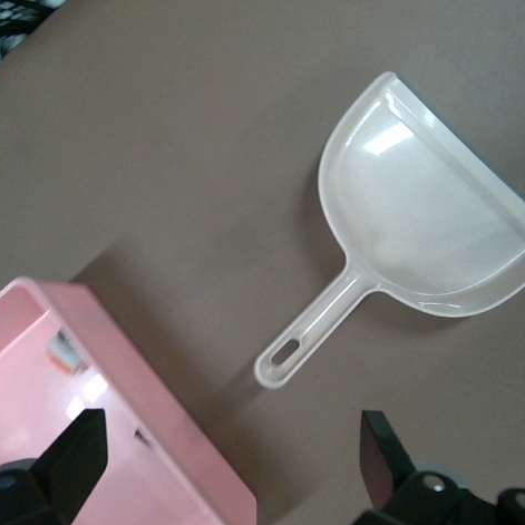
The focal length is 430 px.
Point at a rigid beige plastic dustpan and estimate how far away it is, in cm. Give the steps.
Pixel: (431, 231)
Edge pixels: (259, 382), (476, 157)
Size in the image = sqrt((476 - 259)**2 + (382 - 157)**2) = 313 px
Real size ~ 30.9 cm
Distance = focal length * real size / size in the image = 430 * 30.9 / 313 = 42.5 cm
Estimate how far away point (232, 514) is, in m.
0.375
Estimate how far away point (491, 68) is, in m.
0.418
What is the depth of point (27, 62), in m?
0.459
